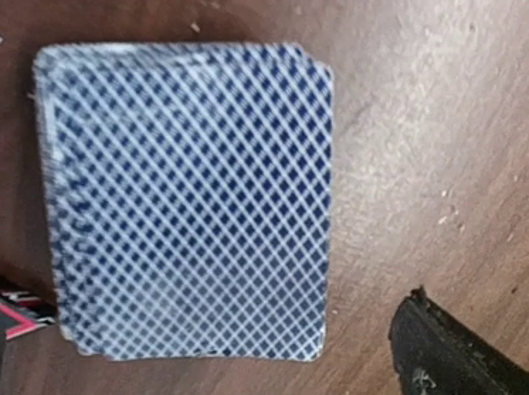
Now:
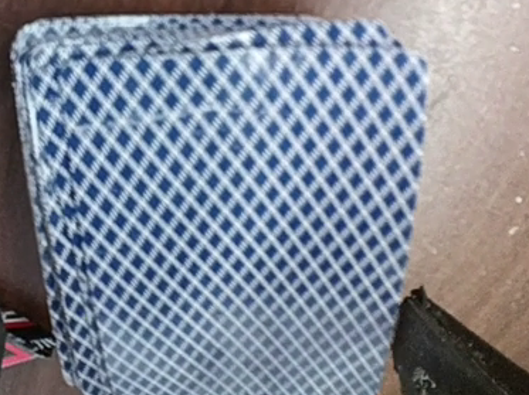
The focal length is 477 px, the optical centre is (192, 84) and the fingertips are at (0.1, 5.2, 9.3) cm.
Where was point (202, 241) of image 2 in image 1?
[172, 210]
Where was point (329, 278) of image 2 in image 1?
[271, 241]
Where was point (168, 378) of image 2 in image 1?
[147, 330]
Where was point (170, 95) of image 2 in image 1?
[148, 98]
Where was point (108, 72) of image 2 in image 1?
[104, 81]
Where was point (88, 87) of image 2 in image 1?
[90, 91]
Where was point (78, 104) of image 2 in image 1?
[83, 103]
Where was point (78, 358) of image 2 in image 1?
[75, 311]
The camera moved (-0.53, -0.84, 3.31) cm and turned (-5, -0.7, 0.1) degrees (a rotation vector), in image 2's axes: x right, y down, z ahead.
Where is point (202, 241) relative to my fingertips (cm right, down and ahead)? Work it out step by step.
Match in image 1: (172, 210)
Lens distortion: small
Corrected for the turn = (172, 210) rotated by (5, 0.7, -0.1) degrees = (178, 166)
Shift in y = 166 - 241 = -75 px
Pixels from centre = 166 - 84 = 82 px
Depth = (focal length * move down - pixels from centre * move ahead) / shift = (477 * (-0.84) - 82 * 3.31) / (-75) = (-400.68 - 271.42) / (-75) = -672.1 / (-75) = 9.0 cm
Right of the camera: about 0.2 cm
Down from the camera: about 3.1 cm
From the fingertips = (right, down, depth) - fingertips = (0.2, 3.1, 9.0) - (0.1, 5.2, 9.3) = (0.1, -2.1, -0.3) cm
Between the fingers? no
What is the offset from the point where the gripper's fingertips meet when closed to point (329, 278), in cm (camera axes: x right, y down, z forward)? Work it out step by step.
Match in image 1: (271, 241)
Lens distortion: too large to triangulate
Estimated depth: about 8.2 cm
Right of the camera: about 2.6 cm
Down from the camera: about 3.6 cm
From the fingertips = (right, down, depth) - fingertips = (2.6, 3.6, 8.2) - (0.1, 5.2, 9.3) = (2.5, -1.6, -1.1) cm
Between the fingers? no
